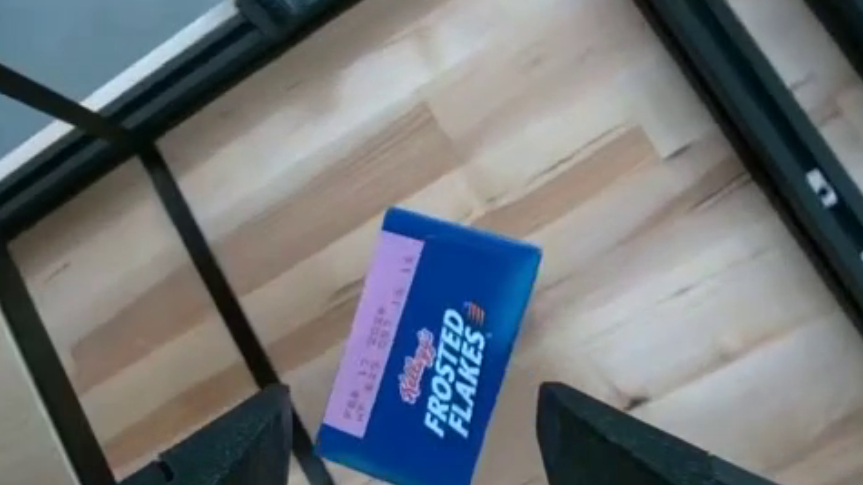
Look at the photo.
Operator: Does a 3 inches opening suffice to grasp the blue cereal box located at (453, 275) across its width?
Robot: Yes.
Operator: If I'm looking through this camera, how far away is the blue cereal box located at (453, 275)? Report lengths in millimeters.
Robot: 156 millimeters.
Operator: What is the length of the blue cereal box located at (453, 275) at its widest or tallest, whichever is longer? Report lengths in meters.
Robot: 0.071 meters.
